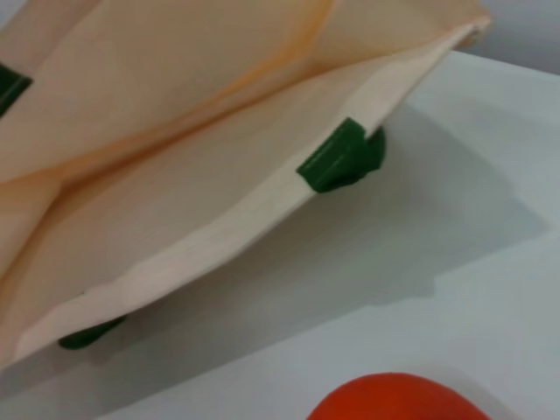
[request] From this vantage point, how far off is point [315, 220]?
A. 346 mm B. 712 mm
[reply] A
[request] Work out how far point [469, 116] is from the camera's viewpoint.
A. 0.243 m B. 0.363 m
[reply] B
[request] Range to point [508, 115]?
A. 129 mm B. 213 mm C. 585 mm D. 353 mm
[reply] D
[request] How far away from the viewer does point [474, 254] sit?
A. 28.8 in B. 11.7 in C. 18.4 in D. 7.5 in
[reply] B
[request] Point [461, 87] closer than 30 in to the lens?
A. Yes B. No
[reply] A
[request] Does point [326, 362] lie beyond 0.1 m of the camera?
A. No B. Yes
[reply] B
